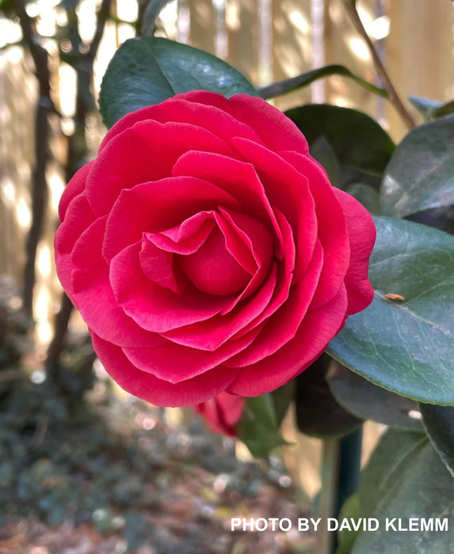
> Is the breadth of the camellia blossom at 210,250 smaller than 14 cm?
Yep
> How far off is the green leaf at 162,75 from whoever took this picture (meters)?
0.29 m
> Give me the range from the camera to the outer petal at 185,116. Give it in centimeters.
23 cm
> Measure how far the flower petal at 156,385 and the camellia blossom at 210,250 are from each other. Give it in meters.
0.04 m
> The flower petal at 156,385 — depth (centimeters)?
23 cm
